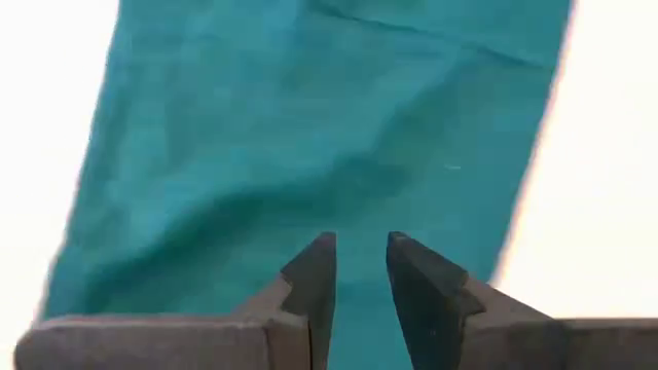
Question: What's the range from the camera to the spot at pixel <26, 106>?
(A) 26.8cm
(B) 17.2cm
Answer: (B)

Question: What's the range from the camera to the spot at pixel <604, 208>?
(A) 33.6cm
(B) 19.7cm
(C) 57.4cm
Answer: (B)

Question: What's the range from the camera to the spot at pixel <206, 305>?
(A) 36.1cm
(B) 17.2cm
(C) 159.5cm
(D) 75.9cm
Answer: (B)

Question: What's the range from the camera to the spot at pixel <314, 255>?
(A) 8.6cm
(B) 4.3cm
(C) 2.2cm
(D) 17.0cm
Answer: (A)

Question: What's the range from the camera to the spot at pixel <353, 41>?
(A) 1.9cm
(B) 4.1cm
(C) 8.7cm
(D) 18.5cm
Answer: (D)

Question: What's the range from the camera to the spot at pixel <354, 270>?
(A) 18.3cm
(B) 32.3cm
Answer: (A)

